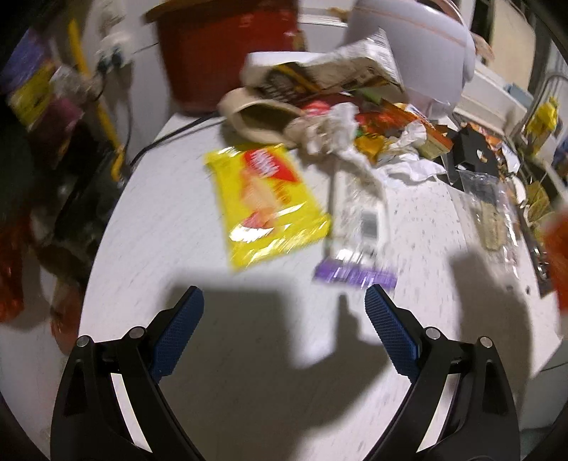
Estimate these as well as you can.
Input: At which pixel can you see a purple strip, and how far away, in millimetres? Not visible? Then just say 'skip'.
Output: column 355, row 273, 140 mm
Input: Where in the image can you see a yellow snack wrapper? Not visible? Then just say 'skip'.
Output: column 266, row 202
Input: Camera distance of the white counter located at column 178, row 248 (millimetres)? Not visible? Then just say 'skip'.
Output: The white counter located at column 178, row 248 appears at a camera distance of 156 mm.
